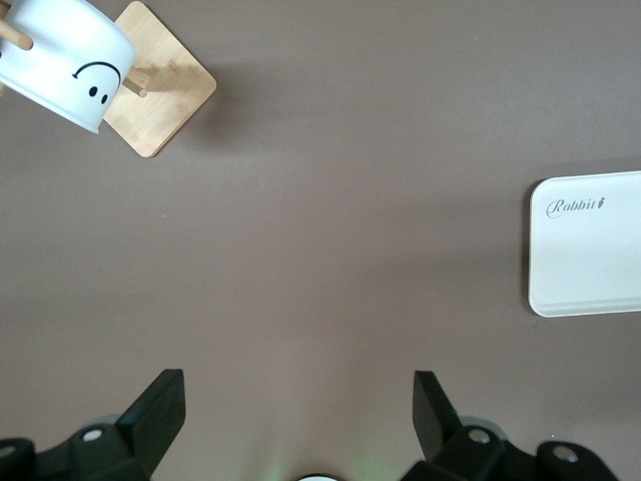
If you want to line up with the white cup at pixel (76, 65), is it a left or a right move? I'm going with left.
Still short of the white cup at pixel (76, 65) after the jaws advance 40 cm straight ahead? Write 1 for yes and 0 for no. 0
In this wrist-cam shot, should you move up or down to point straight at the white cup at pixel (76, 65)? The gripper should go up.
